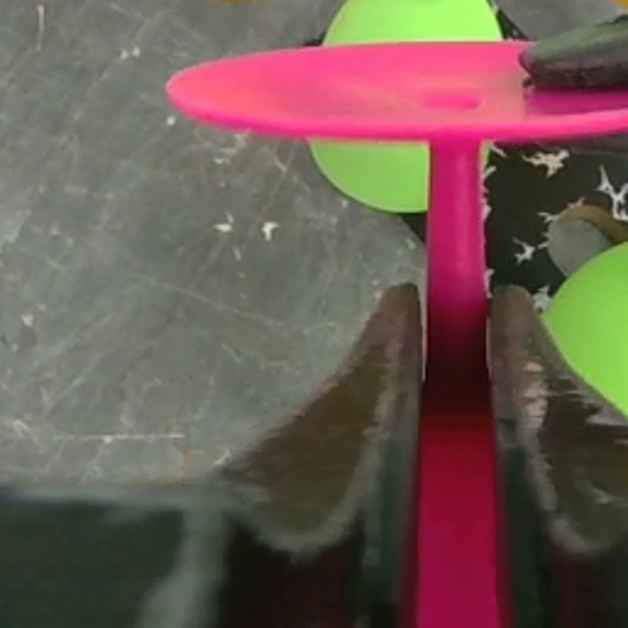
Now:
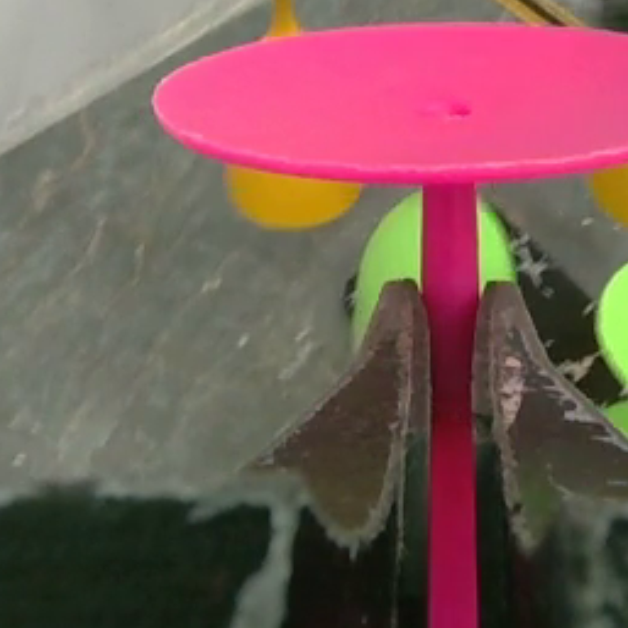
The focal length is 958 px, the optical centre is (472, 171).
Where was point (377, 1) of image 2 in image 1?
out of view
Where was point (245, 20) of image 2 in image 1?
out of view
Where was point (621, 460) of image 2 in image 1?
on the gripper
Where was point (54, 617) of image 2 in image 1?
on the gripper
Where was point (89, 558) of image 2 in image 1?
on the gripper
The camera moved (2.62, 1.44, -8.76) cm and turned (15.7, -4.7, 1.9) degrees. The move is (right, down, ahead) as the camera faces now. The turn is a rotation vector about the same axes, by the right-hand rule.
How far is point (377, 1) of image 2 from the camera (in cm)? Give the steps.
Same point in image 1: out of view, so can't triangulate
Estimated depth ≈ 91.5 cm
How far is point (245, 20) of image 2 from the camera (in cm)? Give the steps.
Same point in image 1: out of view, so can't triangulate
Estimated depth ≈ 87.4 cm
